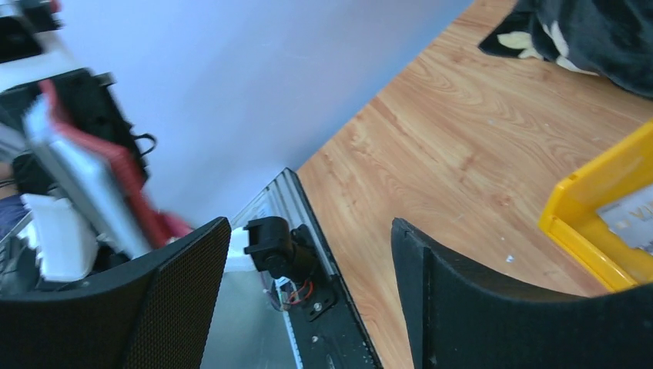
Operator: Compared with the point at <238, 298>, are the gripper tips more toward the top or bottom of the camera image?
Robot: top
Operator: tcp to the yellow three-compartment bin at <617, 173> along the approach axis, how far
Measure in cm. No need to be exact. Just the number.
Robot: 15
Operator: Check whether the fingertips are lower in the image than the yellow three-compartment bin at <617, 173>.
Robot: yes
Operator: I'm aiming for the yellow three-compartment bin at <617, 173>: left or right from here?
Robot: right
